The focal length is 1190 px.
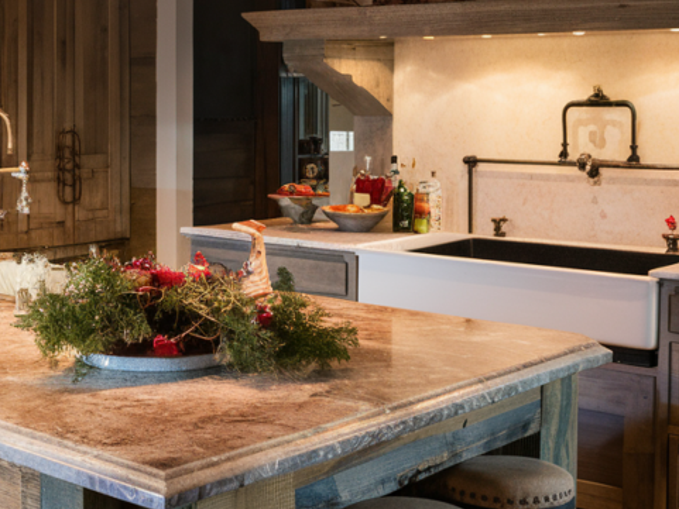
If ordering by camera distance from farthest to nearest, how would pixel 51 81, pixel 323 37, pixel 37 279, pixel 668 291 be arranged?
pixel 51 81 > pixel 323 37 > pixel 668 291 > pixel 37 279

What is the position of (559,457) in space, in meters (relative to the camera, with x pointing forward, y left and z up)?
(2.82, -0.50, -0.47)

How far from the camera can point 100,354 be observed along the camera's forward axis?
2366 millimetres

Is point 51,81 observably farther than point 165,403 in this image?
Yes

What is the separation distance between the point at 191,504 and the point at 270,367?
1.72ft

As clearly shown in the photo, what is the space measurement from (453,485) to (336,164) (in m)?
3.44

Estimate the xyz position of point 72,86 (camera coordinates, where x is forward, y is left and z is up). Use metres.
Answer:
(6.20, 1.41, 0.89)

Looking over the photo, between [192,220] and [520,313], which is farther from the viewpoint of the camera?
[192,220]

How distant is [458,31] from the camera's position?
451 cm

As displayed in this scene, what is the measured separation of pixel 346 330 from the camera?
94.7 inches

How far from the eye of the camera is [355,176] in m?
5.19

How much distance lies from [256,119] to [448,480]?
4812mm

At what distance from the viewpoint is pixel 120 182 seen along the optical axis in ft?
21.5

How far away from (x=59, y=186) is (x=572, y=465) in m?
3.98

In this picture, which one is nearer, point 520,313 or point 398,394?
point 398,394

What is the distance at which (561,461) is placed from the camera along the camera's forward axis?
282 centimetres

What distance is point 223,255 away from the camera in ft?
16.6

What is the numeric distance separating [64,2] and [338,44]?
192 centimetres

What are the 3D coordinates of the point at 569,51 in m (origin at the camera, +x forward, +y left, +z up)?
(4.73, -0.89, 0.79)

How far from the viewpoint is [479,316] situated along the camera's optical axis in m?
4.27

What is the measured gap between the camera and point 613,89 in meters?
4.65

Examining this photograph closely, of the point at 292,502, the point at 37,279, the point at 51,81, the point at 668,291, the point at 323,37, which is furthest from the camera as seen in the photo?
the point at 51,81

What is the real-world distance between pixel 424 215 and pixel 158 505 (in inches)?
135
